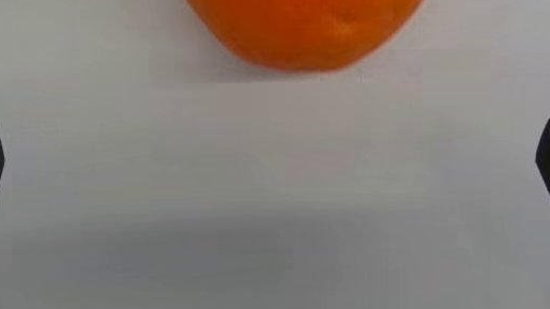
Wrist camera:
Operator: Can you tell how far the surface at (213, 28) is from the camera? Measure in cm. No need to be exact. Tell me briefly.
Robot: Roughly 20 cm from the viewpoint.
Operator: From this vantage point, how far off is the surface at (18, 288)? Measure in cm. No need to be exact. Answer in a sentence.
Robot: That's 25 cm.
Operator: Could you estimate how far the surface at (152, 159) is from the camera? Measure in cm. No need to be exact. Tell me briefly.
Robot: Maybe 25 cm.
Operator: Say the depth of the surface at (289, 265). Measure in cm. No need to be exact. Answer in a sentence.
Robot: It's 26 cm away.
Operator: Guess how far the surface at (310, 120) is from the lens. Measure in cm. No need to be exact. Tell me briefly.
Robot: 25 cm or so.
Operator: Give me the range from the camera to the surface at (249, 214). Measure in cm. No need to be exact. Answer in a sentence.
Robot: I'd say 26 cm.
